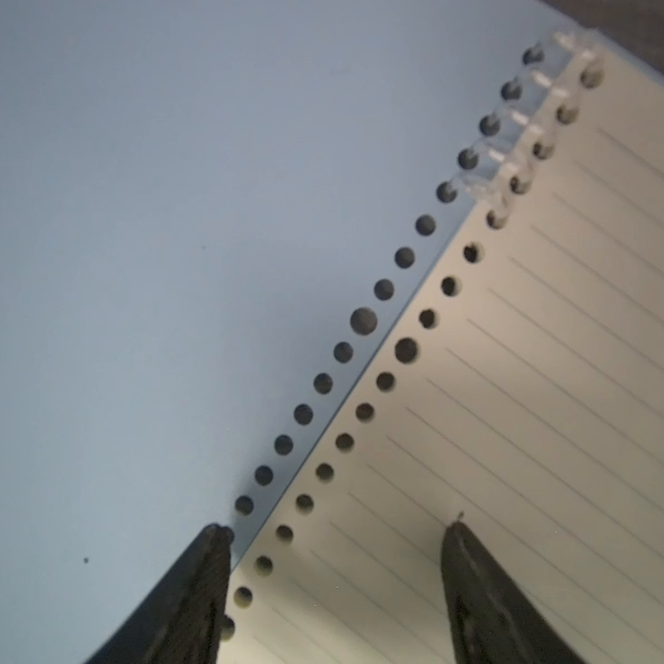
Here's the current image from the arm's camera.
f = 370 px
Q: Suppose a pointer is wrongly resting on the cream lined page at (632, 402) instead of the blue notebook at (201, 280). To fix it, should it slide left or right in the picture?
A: left
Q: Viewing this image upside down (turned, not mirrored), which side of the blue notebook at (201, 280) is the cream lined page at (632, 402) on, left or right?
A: left
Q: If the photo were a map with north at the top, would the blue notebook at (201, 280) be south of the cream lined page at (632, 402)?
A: no
